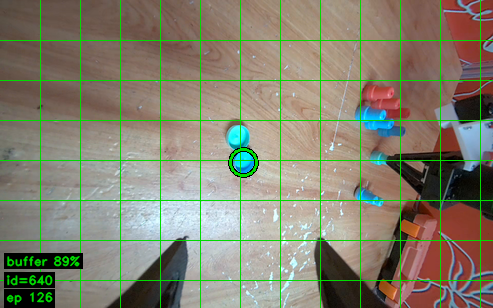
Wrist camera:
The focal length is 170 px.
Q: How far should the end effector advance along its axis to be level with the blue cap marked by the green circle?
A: 11.2 cm.
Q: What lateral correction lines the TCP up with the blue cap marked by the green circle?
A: Left: 0.6 cm.
